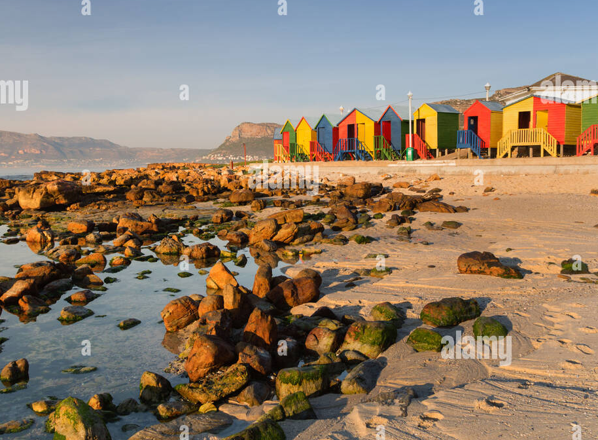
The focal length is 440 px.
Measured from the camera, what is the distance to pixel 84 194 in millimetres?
28643

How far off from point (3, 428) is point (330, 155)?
37.8m

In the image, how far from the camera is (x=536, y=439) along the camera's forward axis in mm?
4058

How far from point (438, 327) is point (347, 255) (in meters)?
5.35

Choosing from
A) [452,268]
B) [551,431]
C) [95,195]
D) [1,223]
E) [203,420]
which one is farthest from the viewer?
[95,195]

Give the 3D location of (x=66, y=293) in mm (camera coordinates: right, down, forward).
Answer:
(-5708, 1784, 10693)

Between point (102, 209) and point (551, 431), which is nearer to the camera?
point (551, 431)

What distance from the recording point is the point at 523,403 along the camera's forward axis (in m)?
4.76

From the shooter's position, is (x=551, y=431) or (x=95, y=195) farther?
(x=95, y=195)

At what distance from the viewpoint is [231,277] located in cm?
964

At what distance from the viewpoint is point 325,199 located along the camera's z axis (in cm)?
2311

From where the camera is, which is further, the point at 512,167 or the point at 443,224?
the point at 512,167

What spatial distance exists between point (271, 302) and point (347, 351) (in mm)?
2683

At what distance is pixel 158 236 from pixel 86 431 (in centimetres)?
1337

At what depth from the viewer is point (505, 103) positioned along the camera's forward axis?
33049 millimetres

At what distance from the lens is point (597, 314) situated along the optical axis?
7.08 m

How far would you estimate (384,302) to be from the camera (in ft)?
28.2

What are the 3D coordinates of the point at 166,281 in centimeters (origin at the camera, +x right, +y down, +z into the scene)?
(-347, 161, 1150)

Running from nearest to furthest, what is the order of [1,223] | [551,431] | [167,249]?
1. [551,431]
2. [167,249]
3. [1,223]

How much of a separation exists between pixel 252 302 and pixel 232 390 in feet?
9.23

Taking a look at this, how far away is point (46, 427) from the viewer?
5.27m

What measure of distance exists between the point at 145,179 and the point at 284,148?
1505 centimetres

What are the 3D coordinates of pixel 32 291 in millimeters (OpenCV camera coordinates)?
(-6211, 1649, 10124)
